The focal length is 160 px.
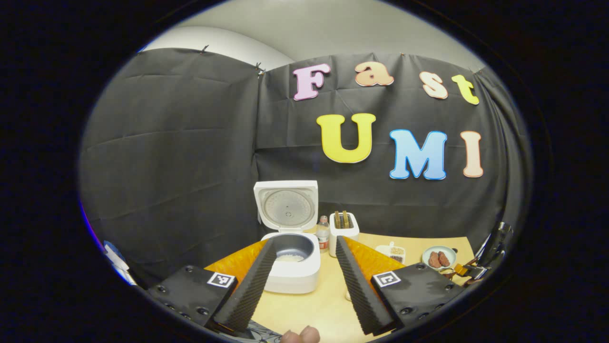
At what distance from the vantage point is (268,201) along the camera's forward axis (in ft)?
2.033

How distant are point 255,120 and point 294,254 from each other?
47.18 inches

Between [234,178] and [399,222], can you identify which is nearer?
[399,222]

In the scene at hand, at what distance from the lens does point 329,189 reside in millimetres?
1010

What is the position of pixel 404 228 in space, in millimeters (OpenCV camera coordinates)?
(665, 415, 791)

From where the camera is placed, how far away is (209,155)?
85.6cm

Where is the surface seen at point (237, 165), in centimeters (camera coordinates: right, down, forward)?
(-50.6, -7.6, 106.4)

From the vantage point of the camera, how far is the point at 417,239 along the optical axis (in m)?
0.624

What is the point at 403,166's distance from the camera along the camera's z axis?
0.774m

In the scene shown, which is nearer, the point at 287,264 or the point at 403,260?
the point at 287,264

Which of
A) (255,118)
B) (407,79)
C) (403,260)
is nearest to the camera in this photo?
(403,260)

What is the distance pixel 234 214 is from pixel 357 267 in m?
1.110

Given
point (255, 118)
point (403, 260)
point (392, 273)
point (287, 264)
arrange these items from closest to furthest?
point (392, 273) < point (287, 264) < point (403, 260) < point (255, 118)

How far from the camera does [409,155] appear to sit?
2.444 feet

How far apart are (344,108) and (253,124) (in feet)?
2.518

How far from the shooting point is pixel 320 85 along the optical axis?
0.942m

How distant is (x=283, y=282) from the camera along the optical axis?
1.227 feet

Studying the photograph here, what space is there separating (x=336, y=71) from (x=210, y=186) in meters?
1.279

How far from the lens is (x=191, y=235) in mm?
682

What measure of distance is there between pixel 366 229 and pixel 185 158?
1275 millimetres

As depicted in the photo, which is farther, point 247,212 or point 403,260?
point 247,212

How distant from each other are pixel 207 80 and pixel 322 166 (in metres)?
1.145

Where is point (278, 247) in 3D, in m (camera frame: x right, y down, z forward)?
(-0.127, 0.395, 0.634)
